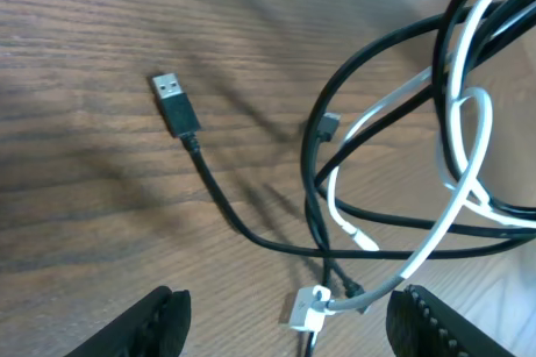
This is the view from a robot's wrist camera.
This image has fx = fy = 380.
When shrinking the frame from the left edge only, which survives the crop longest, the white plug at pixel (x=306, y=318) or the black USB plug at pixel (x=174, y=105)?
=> the white plug
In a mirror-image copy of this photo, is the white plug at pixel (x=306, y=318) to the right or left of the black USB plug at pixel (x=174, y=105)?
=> left
